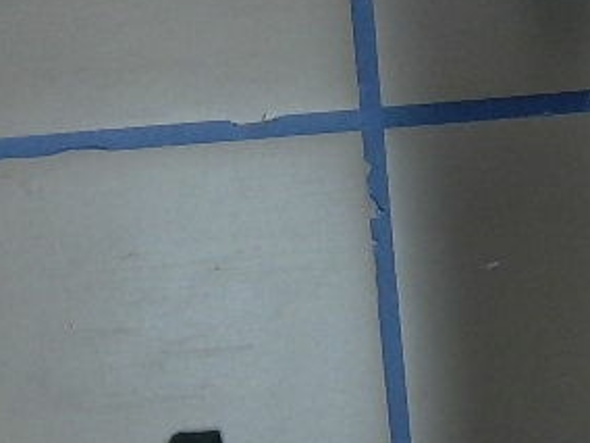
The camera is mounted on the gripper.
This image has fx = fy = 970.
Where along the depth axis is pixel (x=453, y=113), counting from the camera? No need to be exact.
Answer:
44 cm
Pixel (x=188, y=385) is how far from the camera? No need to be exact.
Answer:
48 cm
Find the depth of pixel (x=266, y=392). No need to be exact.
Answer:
48 cm
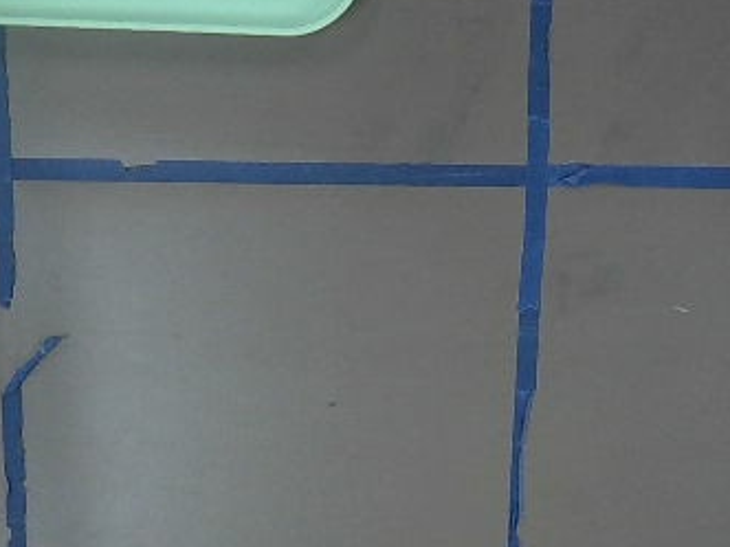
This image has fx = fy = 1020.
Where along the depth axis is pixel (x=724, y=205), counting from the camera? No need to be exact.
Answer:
47 cm
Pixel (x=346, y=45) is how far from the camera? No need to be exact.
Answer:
46 cm
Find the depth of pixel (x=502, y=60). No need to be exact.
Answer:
46 cm
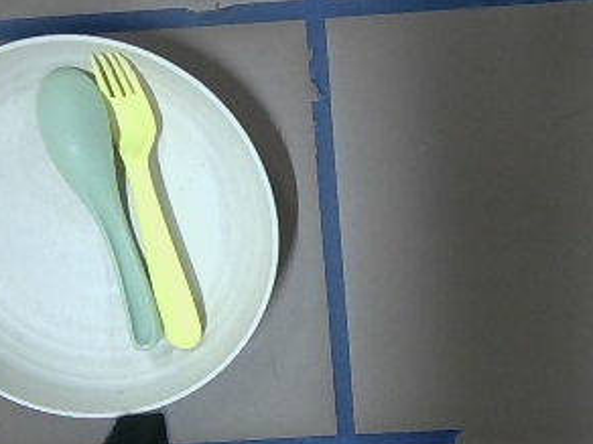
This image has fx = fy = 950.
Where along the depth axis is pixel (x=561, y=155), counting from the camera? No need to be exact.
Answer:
48 cm
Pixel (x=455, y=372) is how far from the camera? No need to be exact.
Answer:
51 cm
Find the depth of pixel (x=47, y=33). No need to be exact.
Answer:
50 cm
